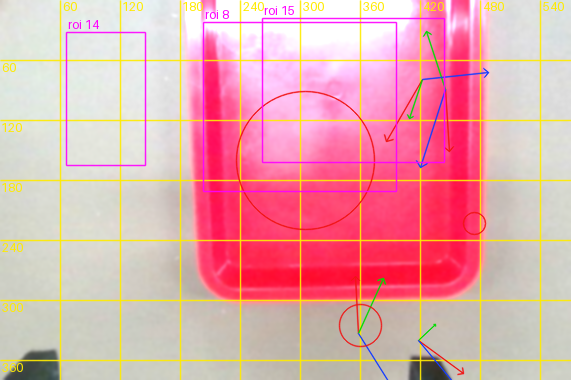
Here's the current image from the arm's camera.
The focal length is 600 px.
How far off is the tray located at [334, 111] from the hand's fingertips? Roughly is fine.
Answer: 42 centimeters
